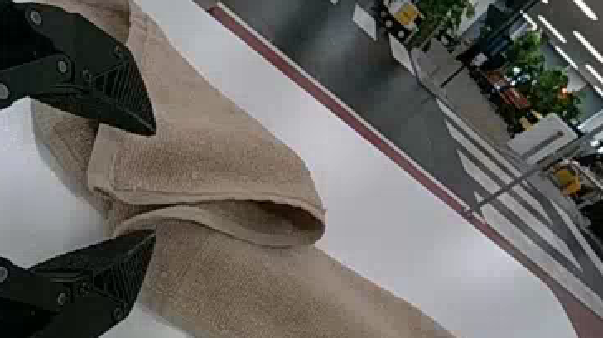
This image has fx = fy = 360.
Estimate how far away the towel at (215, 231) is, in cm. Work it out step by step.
True size ~ 14.6 cm
Endpoints: (141, 299), (297, 157)
Apparent size = sqrt((297 - 141)**2 + (299 - 157)**2) = 211 px
Distance from the camera = focal length * true size / apparent size = 360 * 14.6 / 211 = 24.9 cm
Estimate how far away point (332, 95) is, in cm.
307.4
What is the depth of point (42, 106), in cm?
23.2
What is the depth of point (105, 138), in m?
0.213
